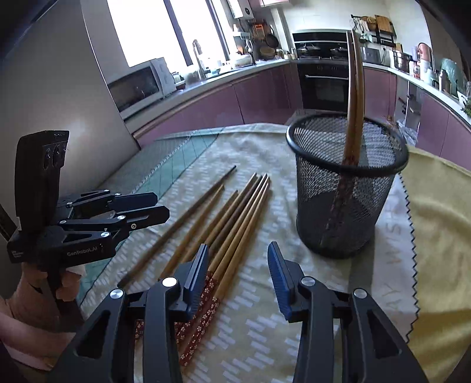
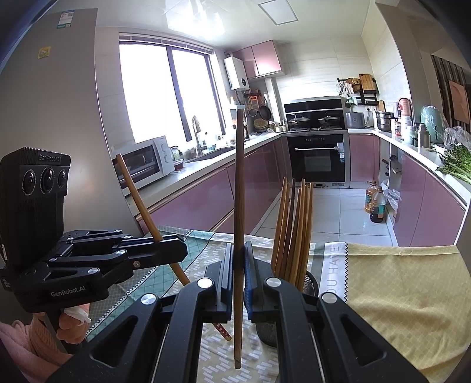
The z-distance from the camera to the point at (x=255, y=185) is 1670 millimetres.
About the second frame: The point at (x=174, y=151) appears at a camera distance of 1485 millimetres.
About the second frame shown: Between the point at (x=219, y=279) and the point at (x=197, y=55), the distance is 2687 millimetres.
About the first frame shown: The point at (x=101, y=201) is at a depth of 159 millimetres.
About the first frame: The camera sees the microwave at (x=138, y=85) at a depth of 656 millimetres.
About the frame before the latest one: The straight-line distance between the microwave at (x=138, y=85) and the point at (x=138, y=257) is 874 millimetres.
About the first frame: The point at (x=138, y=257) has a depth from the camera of 196 millimetres.
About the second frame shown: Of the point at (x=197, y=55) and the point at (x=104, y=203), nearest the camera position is the point at (x=104, y=203).
